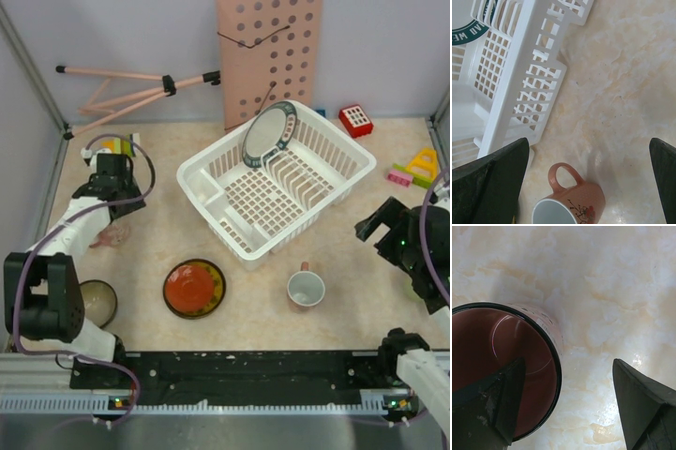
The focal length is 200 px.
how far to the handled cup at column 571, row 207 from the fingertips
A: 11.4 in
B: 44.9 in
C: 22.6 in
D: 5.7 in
D
